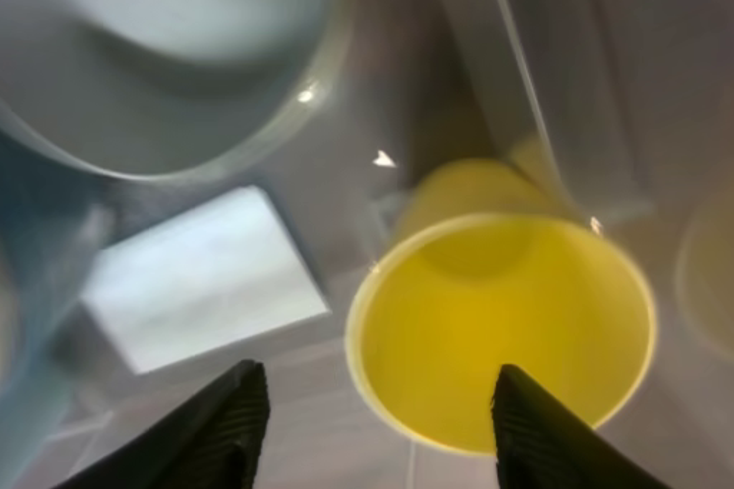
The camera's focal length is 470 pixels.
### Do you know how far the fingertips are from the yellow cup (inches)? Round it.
4

